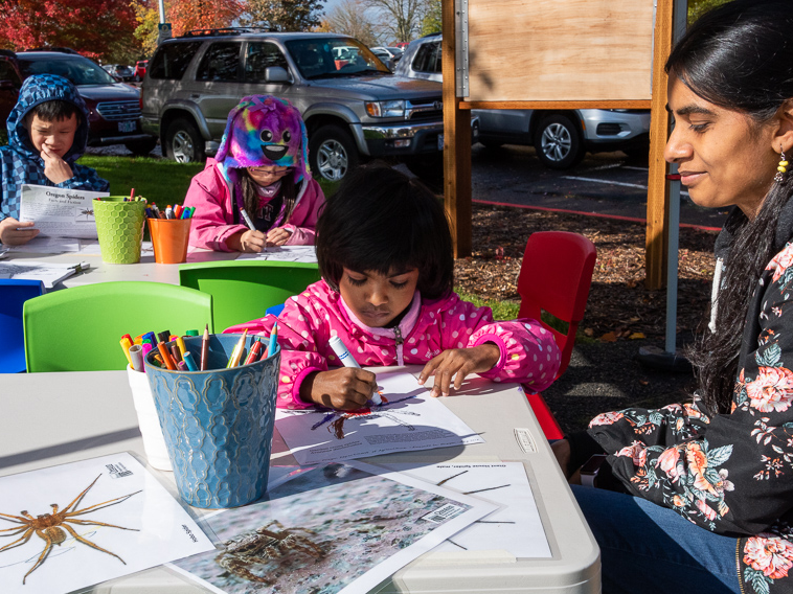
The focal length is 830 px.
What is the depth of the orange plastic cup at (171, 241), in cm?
292.0
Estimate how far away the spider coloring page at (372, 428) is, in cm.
154.5
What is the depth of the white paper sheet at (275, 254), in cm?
318.9
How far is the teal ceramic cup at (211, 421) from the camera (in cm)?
115.3
